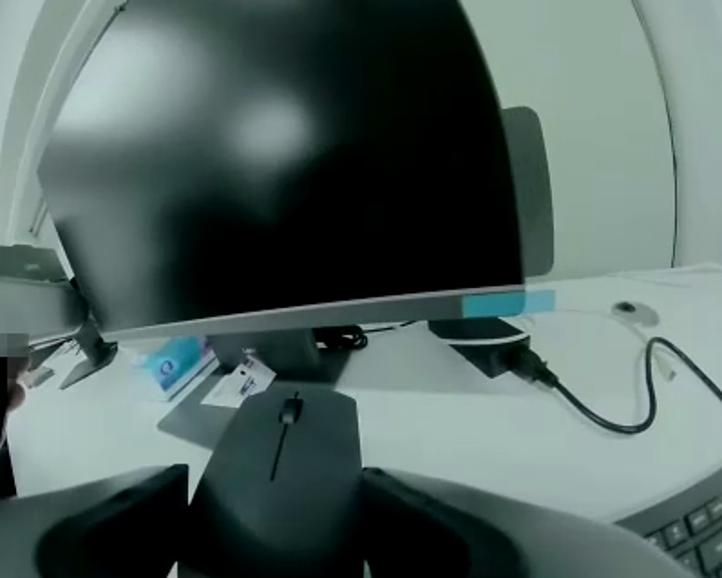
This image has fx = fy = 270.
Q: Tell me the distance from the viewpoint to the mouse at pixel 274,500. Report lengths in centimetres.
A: 7.2 centimetres, roughly.
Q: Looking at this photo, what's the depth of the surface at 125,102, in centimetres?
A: 15.8 centimetres, roughly.
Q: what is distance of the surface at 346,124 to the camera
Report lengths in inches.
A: It's roughly 5.5 inches from the lens.
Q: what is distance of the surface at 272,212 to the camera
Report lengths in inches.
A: The camera is 6.5 inches from the surface at 272,212.
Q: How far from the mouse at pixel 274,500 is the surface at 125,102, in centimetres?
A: My estimate is 29.9 centimetres.
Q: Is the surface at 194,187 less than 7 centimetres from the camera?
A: nope
